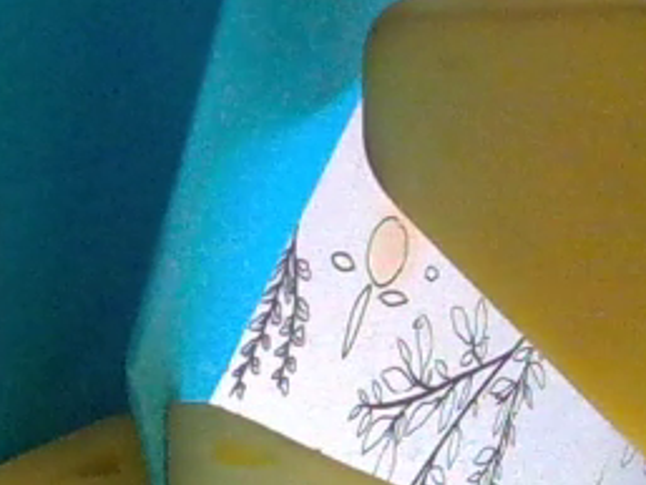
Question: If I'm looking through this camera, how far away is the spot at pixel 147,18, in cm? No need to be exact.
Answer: 8 cm.

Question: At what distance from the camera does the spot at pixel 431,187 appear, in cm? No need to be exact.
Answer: 8 cm.

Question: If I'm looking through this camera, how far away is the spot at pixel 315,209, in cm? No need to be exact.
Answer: 12 cm.

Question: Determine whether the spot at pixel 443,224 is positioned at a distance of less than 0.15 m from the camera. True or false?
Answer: True.

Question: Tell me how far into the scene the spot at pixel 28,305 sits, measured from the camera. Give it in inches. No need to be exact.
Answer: 3 in.

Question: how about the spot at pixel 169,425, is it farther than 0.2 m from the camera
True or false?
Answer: False.

